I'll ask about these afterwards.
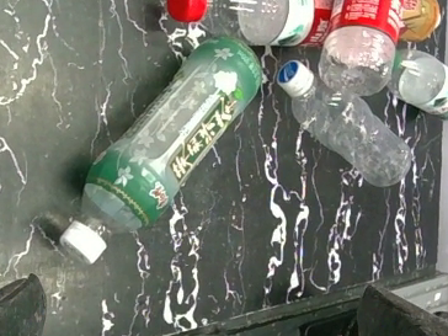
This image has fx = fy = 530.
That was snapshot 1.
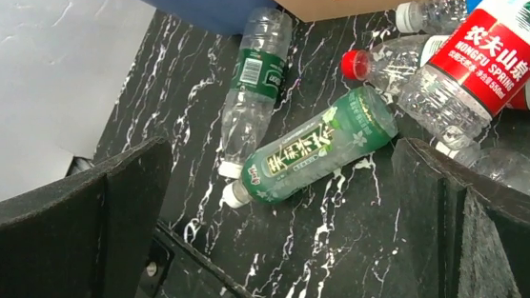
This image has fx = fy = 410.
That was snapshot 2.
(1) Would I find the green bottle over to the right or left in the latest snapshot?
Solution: right
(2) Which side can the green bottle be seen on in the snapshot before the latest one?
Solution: left
